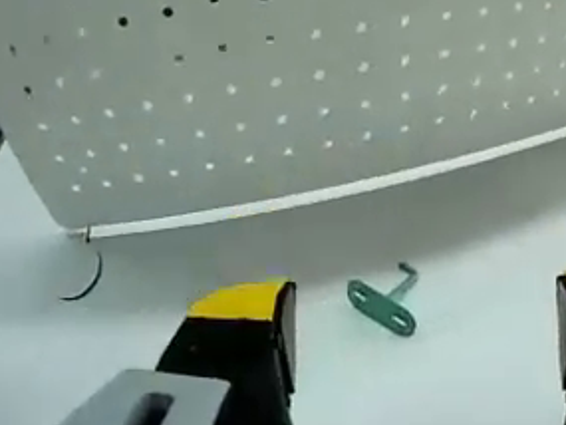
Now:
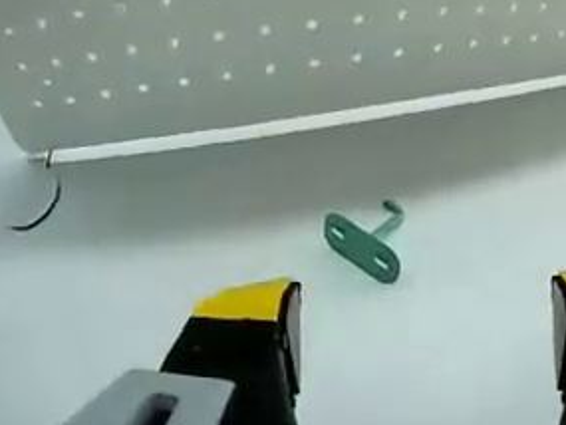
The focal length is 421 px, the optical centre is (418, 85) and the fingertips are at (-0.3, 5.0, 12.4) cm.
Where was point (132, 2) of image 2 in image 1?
[158, 100]
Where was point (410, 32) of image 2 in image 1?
[413, 110]
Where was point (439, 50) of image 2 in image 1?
[442, 122]
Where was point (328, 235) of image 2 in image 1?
[352, 299]
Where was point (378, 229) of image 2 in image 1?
[395, 290]
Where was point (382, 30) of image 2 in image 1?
[387, 111]
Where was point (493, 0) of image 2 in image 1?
[489, 72]
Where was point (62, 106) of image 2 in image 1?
[99, 189]
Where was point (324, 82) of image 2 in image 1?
[338, 158]
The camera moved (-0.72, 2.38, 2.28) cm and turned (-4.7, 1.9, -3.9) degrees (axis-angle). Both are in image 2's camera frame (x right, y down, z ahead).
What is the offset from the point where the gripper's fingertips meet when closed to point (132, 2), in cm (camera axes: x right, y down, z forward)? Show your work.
Same point in image 1: (158, 100)
Lens distortion: too large to triangulate
Depth: about 17.4 cm
Right of the camera: about -14.5 cm
Down from the camera: about -4.2 cm
From the fingertips = (right, down, depth) - fingertips = (-14.5, -4.2, 17.4) - (-0.3, 5.0, 12.4) = (-14.2, -9.2, 5.0) cm
Between the fingers? no
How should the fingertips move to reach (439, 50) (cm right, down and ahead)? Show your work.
Same point in image 1: (442, 122)
Lens distortion: small
With the camera's turn undone = (442, 122) rotated by (4.7, -1.9, 3.9) degrees = (427, 88)
Disparity in y = 88 - 50 = 38 px
Pixels from centre = 88 - 85 = 3 px
Depth = (focal length * move down - pixels from centre * move ahead) / disparity = (421 * 2.38 - 3 * 2.28) / 38 = (1001.98 - 6.84) / 38 = 995.14 / 38 = 26.2 cm
Right of the camera = (x - centre x) * depth / focal length = (439 - 418) * 26.2 / 421 = 1.3 cm
Down from the camera = (y - centre y) * depth / focal length = (50 - 85) * 26.2 / 421 = -2.2 cm
From the fingertips = (right, down, depth) - fingertips = (1.3, -2.2, 26.2) - (-0.3, 5.0, 12.4) = (1.6, -7.2, 13.8) cm
Between the fingers? no
